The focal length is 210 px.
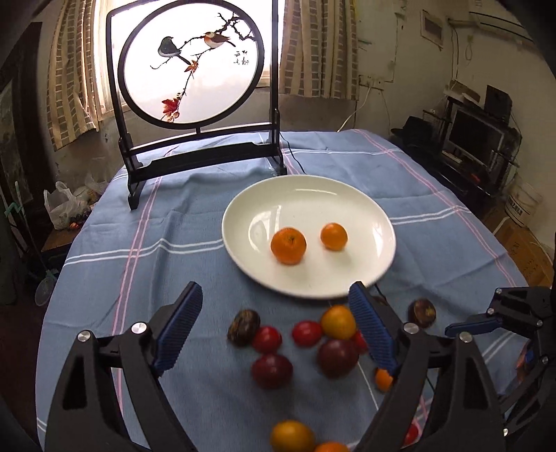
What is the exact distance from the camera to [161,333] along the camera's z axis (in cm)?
6.8

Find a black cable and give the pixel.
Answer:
(292, 153)

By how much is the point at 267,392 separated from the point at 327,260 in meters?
0.183

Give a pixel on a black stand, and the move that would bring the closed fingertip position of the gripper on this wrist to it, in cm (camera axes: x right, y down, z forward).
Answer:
[194, 104], offset (-16.3, -28.6, 22.9)

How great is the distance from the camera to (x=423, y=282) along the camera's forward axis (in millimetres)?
234

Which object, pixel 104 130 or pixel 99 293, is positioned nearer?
pixel 99 293

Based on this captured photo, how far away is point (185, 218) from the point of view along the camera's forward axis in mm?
352

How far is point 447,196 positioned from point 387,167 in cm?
18.8

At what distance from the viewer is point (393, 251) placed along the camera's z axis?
0.253 meters

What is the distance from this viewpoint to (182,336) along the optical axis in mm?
82

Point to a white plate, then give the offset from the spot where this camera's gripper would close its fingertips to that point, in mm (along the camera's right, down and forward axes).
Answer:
(347, 198), offset (132, -89, 239)

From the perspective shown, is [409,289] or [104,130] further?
[104,130]

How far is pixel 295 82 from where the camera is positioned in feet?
2.733

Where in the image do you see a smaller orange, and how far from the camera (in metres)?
(334, 236), 0.280 metres

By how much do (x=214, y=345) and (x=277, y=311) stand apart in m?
0.082

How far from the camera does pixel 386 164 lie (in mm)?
522

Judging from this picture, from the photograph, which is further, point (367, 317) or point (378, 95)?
point (378, 95)

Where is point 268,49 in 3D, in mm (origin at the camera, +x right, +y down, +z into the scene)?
(-13, -371, 328)

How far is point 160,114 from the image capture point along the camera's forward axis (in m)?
0.342

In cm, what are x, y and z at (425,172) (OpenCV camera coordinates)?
(43.0, -16.1, 48.7)

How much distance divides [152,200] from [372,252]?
0.423m
